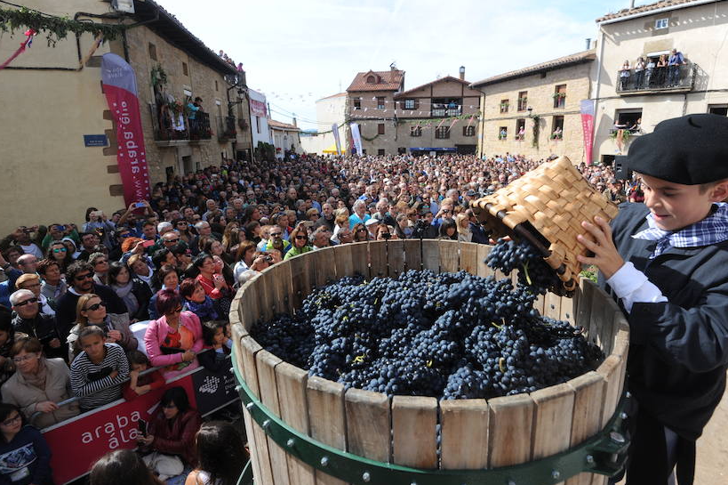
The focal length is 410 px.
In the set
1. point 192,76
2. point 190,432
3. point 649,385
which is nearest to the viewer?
point 649,385

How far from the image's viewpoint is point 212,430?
311 centimetres

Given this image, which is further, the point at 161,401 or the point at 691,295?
the point at 161,401

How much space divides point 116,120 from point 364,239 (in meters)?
8.51

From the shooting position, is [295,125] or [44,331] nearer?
[44,331]

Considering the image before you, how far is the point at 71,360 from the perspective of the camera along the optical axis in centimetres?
388

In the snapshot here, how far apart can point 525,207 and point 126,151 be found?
469 inches

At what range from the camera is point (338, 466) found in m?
1.45

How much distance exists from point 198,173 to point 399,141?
113 feet

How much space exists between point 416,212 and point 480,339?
6234 mm

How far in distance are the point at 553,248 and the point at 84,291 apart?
488cm

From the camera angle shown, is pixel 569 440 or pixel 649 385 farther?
pixel 649 385

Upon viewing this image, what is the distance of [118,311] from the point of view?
15.7ft

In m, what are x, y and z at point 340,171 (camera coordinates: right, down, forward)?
(-1.53, -4.64, 26.58)

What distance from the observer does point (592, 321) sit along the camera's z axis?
210cm

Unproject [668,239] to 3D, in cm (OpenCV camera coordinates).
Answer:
(136, -1, 178)

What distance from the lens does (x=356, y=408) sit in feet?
4.43

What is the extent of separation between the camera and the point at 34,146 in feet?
35.3

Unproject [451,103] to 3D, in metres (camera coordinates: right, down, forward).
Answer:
(10.06, -15.96, 46.52)

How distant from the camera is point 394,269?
3207 millimetres

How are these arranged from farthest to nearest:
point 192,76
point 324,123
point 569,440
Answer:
point 324,123
point 192,76
point 569,440

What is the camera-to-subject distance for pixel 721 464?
10.3 feet

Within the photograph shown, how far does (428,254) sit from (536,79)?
2931 centimetres
